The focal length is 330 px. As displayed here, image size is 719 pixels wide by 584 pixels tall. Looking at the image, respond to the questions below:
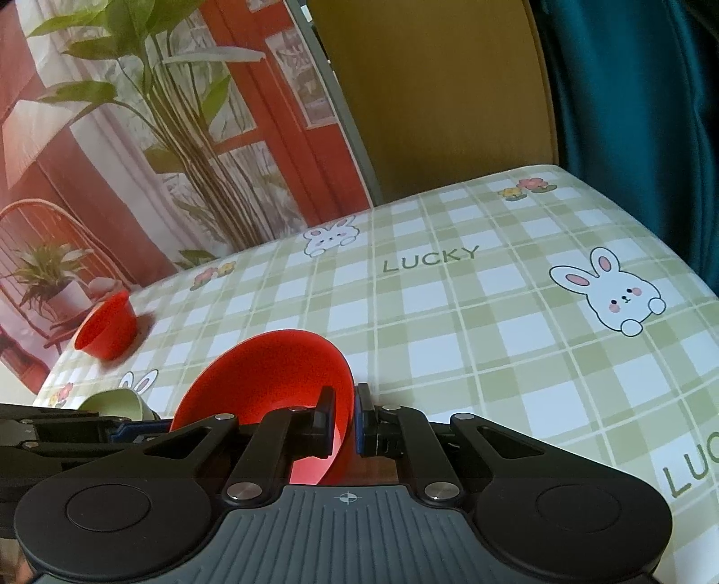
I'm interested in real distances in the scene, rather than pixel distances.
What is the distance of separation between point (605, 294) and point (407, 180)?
33.9 centimetres

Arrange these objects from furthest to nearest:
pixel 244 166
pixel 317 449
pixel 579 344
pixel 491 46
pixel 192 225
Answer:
pixel 192 225 → pixel 244 166 → pixel 491 46 → pixel 579 344 → pixel 317 449

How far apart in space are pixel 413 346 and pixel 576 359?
118 mm

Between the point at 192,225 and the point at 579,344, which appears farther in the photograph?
the point at 192,225

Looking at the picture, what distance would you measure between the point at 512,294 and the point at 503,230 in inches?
3.83

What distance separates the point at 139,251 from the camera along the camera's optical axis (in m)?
0.560

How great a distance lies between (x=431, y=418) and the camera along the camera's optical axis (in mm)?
193

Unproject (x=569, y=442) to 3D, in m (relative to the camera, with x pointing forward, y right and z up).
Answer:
(0.145, 0.124, -0.071)

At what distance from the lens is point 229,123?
0.403m

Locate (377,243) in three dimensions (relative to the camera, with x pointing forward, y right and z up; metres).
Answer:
(0.363, 0.036, 0.077)

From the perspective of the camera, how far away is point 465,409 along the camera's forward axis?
7.43 inches

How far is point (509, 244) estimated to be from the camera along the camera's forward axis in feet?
0.931

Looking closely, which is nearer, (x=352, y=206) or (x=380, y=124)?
(x=380, y=124)

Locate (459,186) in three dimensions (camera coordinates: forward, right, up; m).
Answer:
(0.415, 0.155, 0.173)

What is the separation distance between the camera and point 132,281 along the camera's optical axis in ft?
2.018

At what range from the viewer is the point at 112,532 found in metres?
0.037

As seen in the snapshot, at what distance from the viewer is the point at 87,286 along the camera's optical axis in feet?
1.979

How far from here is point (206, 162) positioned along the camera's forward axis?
17.55 inches

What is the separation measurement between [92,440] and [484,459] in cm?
19.3

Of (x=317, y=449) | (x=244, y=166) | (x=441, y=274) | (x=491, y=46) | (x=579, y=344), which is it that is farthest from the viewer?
(x=244, y=166)

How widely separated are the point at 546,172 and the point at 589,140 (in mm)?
86

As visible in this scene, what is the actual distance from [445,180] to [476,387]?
36.9 centimetres

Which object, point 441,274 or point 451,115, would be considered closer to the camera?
point 441,274
